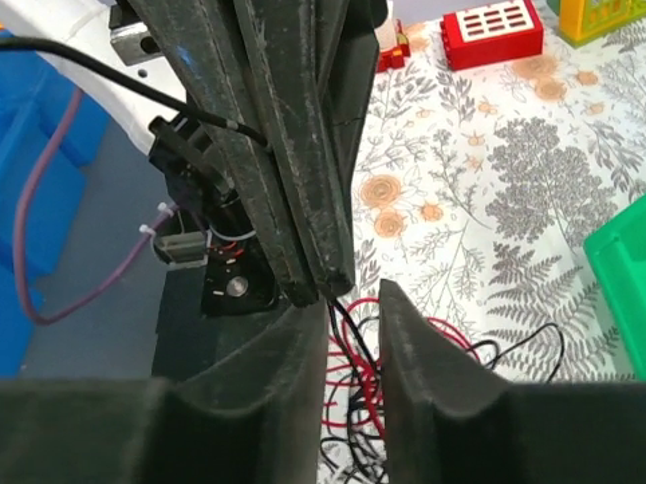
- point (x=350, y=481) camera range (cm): 36.2
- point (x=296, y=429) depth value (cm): 8.5
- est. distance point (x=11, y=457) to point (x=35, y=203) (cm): 57.4
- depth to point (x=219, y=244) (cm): 50.4
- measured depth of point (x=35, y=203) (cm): 53.9
